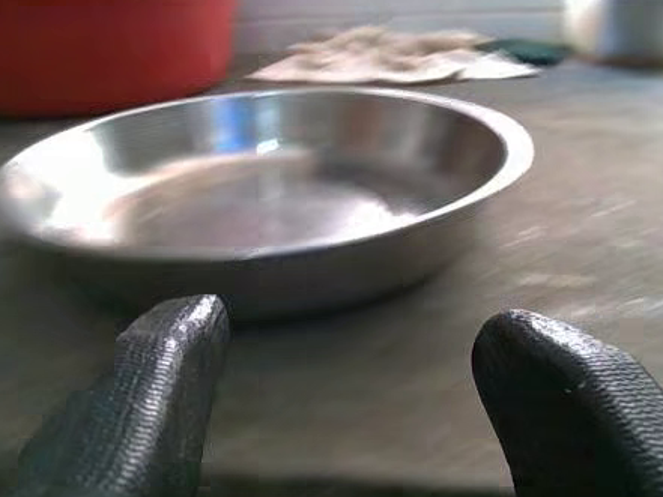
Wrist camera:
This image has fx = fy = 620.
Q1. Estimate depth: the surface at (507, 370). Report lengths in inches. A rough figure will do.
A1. Estimated at 4 inches.

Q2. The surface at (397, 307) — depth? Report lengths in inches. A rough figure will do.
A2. About 7 inches from the camera.

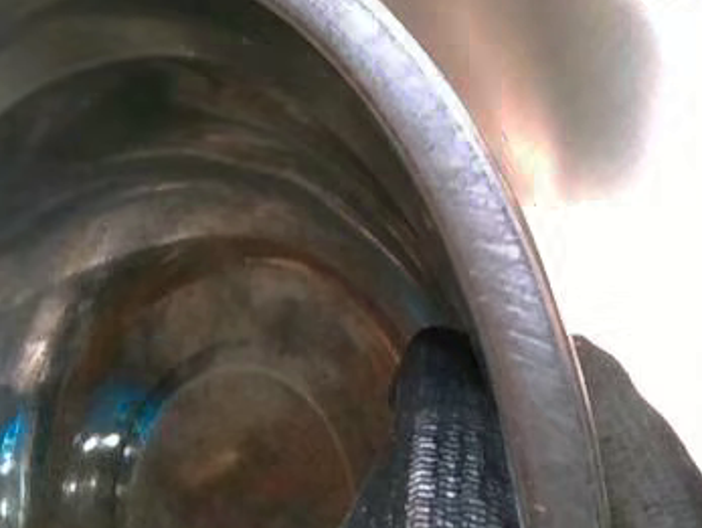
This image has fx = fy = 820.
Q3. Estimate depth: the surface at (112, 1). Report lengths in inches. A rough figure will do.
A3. Estimated at 4 inches.

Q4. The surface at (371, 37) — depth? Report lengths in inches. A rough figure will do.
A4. About 3 inches from the camera.

